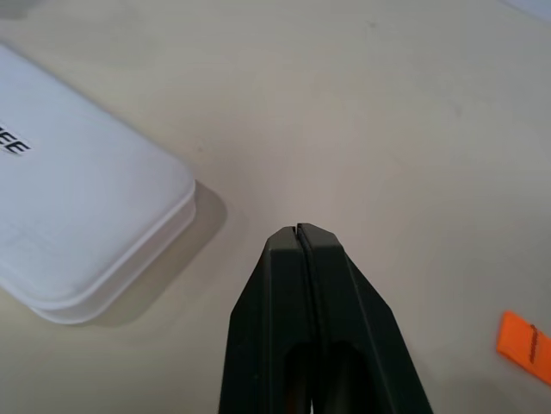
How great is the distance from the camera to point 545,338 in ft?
0.60

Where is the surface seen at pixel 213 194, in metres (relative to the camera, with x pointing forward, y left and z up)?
(0.192, 0.032, 0.007)

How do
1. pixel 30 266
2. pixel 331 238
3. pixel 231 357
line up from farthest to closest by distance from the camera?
pixel 30 266 → pixel 331 238 → pixel 231 357

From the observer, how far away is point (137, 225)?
136 mm

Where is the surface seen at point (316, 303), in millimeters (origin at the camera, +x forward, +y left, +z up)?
(63, -8, -18)

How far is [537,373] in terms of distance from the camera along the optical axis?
171mm

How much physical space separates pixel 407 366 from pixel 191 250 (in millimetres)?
131

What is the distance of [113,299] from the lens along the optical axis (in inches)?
5.81

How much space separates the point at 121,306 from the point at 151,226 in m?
0.04

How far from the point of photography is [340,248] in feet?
0.25

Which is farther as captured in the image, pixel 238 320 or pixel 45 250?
pixel 45 250

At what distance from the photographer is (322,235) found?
8.3 cm

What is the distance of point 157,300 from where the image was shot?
154mm

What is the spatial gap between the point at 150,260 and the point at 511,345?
190 millimetres

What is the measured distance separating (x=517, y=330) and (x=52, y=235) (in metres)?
0.23

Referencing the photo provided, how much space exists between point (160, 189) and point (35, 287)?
5.9 centimetres

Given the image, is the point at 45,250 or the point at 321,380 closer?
the point at 321,380

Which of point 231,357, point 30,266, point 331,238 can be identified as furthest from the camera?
point 30,266

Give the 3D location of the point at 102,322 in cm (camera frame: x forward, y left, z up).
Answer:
(14.5, 7.3, -5.0)

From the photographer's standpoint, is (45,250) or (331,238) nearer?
(331,238)

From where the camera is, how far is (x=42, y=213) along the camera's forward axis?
0.13 m

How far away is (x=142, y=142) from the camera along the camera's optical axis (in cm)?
16.2
